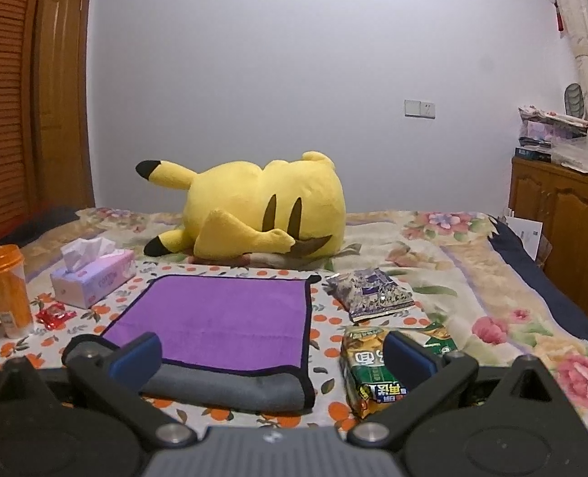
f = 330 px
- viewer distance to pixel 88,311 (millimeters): 482
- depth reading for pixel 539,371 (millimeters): 68
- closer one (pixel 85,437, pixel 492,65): pixel 85,437
